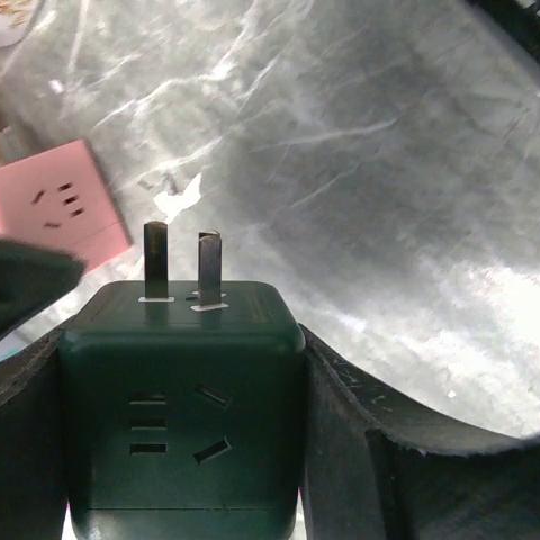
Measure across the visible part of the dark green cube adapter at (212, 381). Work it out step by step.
Actual size: about 5.4 cm
Edge pixels: (62, 381), (305, 381)
Size in pixels = 305 - 62 = 243 px
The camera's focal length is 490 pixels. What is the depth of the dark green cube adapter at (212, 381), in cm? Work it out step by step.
Distance = focal length * actual size / size in pixels = 490 * 5.4 / 243 = 10.9 cm
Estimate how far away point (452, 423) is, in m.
0.077
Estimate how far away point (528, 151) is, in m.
0.123
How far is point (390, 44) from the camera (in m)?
0.132
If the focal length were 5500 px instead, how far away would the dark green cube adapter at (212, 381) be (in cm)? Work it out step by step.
Distance = focal length * actual size / size in pixels = 5500 * 5.4 / 243 = 122.2 cm
